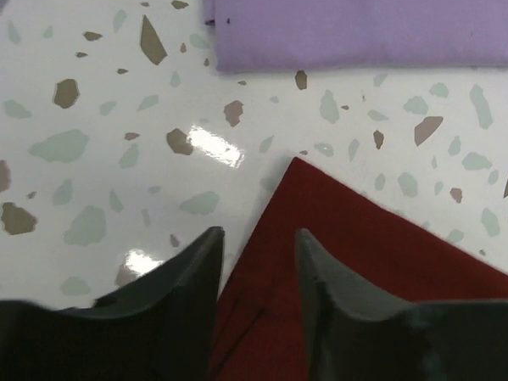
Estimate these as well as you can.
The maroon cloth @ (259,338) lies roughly 9 centimetres from the fingertips.
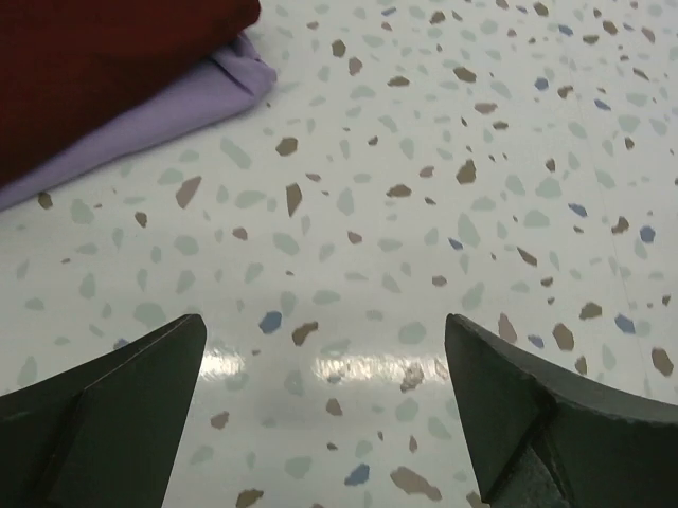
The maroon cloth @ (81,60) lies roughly 24 centimetres from the fingertips.
